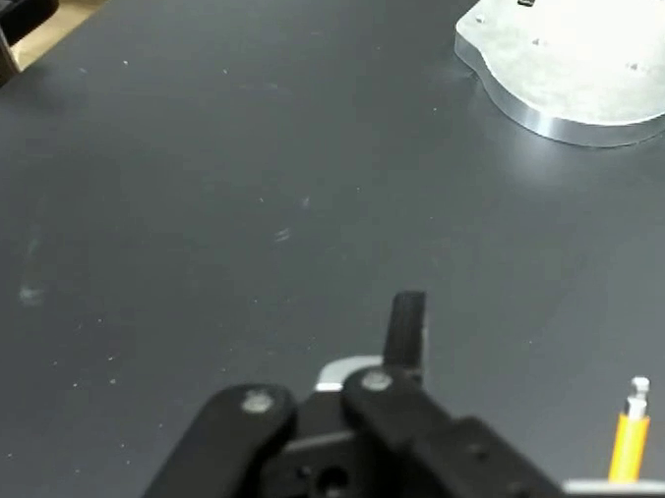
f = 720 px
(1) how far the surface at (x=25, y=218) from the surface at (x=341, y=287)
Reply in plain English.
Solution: The actual distance between the surface at (x=25, y=218) and the surface at (x=341, y=287) is close to 179 mm.
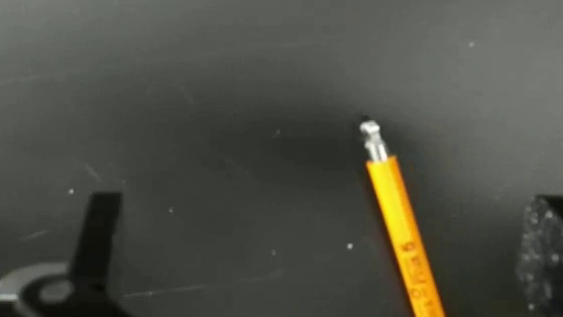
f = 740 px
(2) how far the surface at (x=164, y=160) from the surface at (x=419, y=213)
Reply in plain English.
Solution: The actual distance between the surface at (x=164, y=160) and the surface at (x=419, y=213) is close to 75 mm.
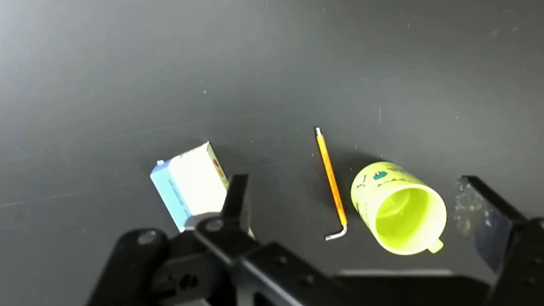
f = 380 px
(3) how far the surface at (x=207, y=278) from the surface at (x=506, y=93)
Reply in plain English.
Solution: The actual distance between the surface at (x=207, y=278) and the surface at (x=506, y=93) is close to 519 mm.
